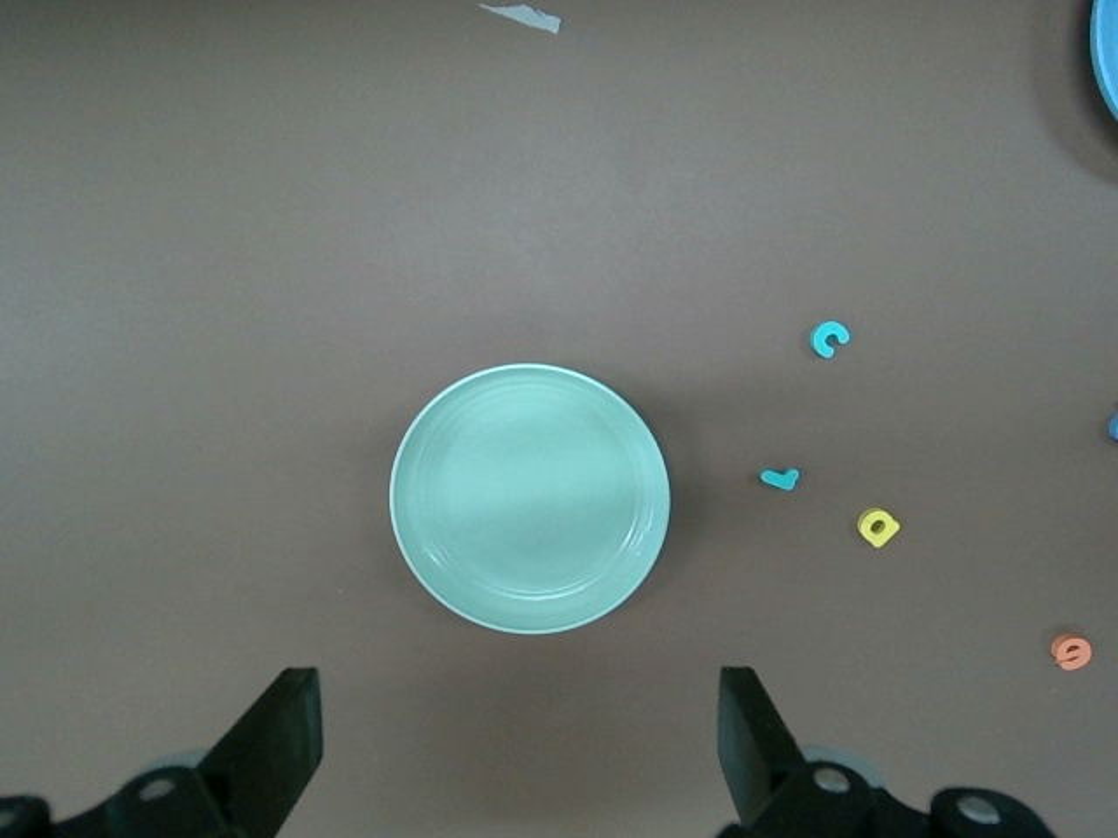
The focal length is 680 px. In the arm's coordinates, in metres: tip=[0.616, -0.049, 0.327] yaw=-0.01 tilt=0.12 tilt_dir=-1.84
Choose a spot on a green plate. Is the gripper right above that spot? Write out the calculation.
Green plate: pixel (530, 501)
Where the gripper would land: (564, 420)
Gap right in the picture ~ -0.026 m
Gap up in the picture ~ -0.061 m
Picture right, in the arm's axes = (cos(yaw), sin(yaw)) = (cos(-0.01), sin(-0.01)) = (1.000, -0.010)
Picture up, in the arm's axes = (-sin(yaw), cos(yaw)) = (0.010, 1.000)
Move = gap right * picture right + gap up * picture up = -0.026 * (1.000, -0.010) + (-0.061) * (0.010, 1.000) = (-0.027, -0.061) m
Goal = tip + move = (0.616, -0.049) + (-0.027, -0.061) = (0.589, -0.110) m
Distance to move = sqrt((-0.027)**2 + (-0.061)**2) = 0.067 m
Lined up (within 0.02 m)? 0.067 >= 0.02, so no
